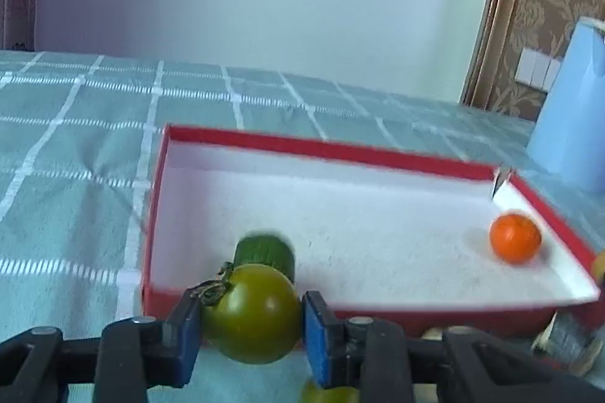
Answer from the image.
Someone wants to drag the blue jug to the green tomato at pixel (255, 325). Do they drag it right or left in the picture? Left
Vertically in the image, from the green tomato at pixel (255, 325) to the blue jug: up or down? Up
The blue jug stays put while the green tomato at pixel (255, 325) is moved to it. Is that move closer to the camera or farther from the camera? Farther
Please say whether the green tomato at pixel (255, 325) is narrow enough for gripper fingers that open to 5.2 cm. Yes
